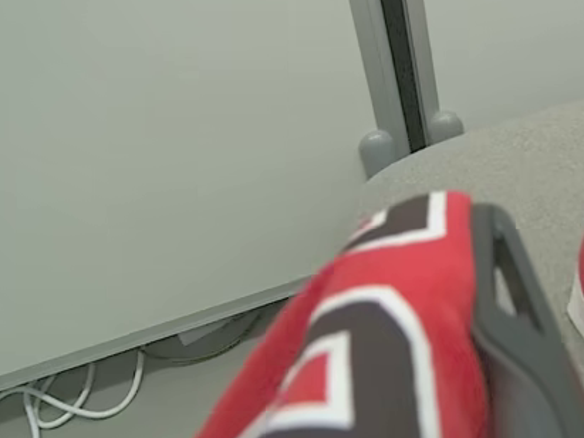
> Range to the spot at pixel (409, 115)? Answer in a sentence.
Relative to the camera, the spot at pixel (409, 115) sits at a depth of 772 millimetres.
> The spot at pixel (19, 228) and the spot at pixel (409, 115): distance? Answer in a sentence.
The actual distance between the spot at pixel (19, 228) and the spot at pixel (409, 115) is close to 412 millimetres.
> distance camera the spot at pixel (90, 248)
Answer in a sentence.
As far as I can tell, the spot at pixel (90, 248) is 790 millimetres from the camera.
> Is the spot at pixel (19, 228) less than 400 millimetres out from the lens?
No.
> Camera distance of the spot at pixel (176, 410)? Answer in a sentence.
From where the picture was taken, the spot at pixel (176, 410) is about 846 millimetres away.
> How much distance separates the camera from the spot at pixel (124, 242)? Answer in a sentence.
In this image, the depth of the spot at pixel (124, 242) is roughly 791 millimetres.
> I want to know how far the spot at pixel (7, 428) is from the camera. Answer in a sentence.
In camera coordinates, the spot at pixel (7, 428) has a depth of 902 millimetres.
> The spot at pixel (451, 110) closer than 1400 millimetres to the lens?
Yes.
